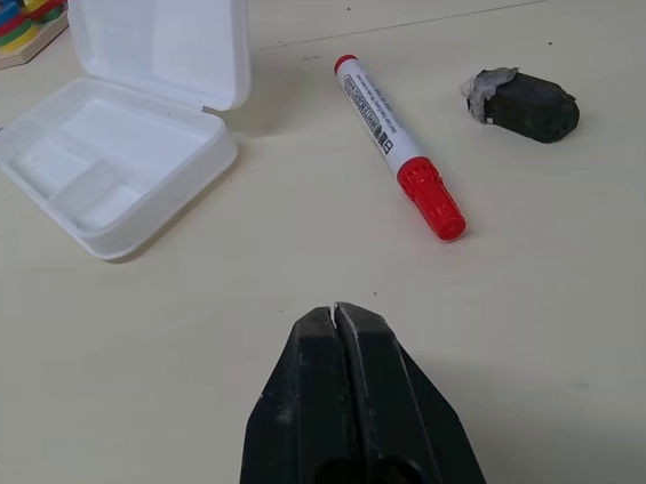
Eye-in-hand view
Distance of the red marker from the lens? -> Somewhere near 6.3 inches.
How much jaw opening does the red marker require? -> Around 0.5 inches, I'd say.
